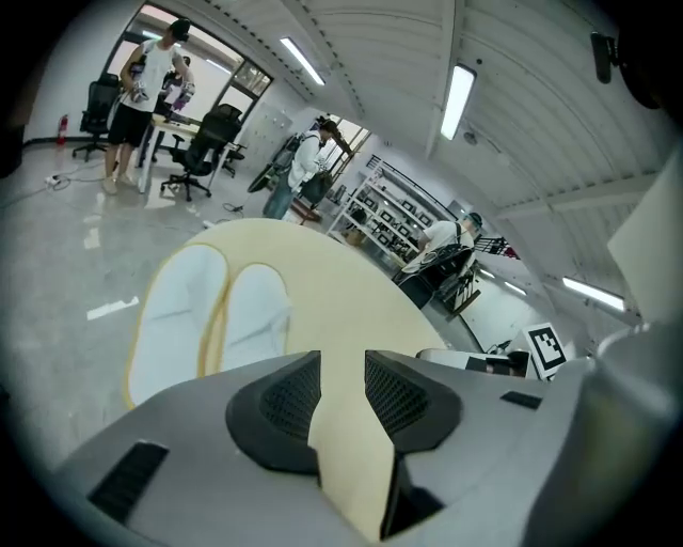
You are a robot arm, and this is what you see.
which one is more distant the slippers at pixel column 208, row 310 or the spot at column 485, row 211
the spot at column 485, row 211
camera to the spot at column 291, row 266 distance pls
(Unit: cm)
approximately 44.1 centimetres
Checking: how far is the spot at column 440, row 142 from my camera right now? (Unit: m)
approximately 2.278 metres
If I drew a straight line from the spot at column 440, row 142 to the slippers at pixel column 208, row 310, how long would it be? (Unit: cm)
approximately 385.3 centimetres
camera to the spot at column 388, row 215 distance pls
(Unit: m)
approximately 3.071 metres
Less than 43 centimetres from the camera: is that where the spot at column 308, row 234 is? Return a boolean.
false
